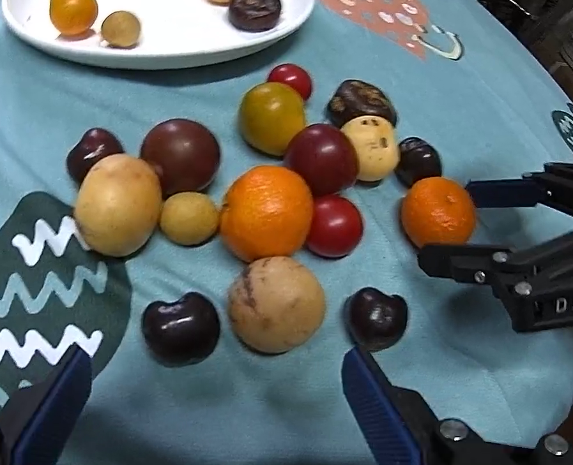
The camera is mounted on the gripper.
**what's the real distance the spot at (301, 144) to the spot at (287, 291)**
8.0 cm

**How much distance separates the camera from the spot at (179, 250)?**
18.2 cm

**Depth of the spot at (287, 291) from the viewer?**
15.1 cm

